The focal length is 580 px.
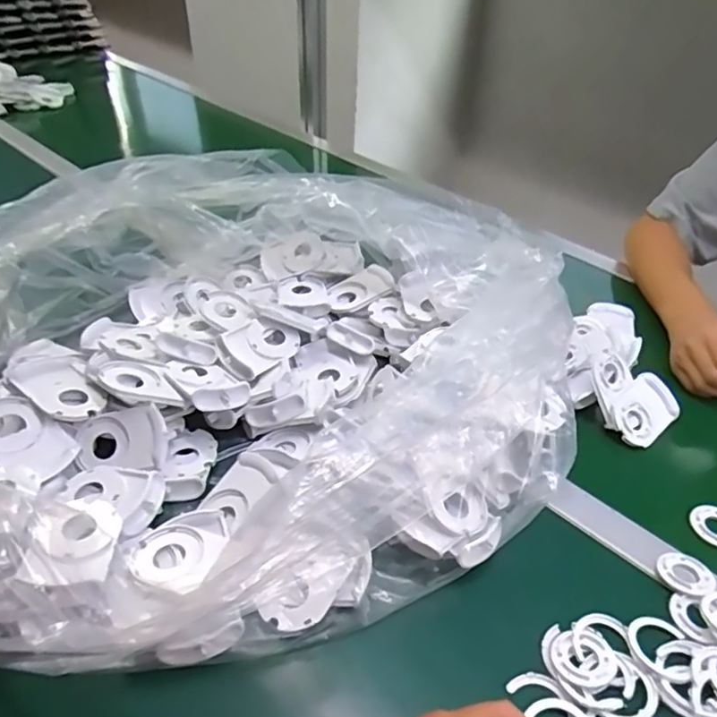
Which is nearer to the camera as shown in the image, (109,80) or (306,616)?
(306,616)

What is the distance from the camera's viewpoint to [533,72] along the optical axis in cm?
187.5

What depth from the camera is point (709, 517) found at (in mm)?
503

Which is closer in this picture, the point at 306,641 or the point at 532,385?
the point at 306,641

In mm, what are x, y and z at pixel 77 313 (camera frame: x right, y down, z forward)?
(-316, -48, 680)

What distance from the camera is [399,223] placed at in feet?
2.13

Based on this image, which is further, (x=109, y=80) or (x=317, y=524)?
(x=109, y=80)

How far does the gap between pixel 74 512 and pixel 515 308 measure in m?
0.40

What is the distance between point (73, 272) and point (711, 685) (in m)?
0.73

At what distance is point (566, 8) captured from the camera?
1726 millimetres

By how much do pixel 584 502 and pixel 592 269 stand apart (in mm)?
479

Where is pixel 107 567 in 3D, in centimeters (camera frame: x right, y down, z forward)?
(-18.1, 15.3, 42.0)

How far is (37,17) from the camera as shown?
1.77 meters

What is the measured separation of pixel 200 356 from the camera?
0.58 m

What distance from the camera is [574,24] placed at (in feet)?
5.76

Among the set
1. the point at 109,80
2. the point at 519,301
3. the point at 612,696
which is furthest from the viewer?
the point at 109,80

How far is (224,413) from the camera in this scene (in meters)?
0.55

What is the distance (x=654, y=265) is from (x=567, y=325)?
1.114 feet

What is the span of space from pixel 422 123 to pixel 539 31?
0.44 meters

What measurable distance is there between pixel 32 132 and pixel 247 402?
1132 mm

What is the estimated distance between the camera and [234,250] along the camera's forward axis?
718 mm

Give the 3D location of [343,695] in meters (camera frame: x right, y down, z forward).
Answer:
(-0.012, 0.270, 0.448)

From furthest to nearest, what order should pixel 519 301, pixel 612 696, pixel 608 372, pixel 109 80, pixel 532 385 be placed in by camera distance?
pixel 109 80, pixel 608 372, pixel 519 301, pixel 532 385, pixel 612 696
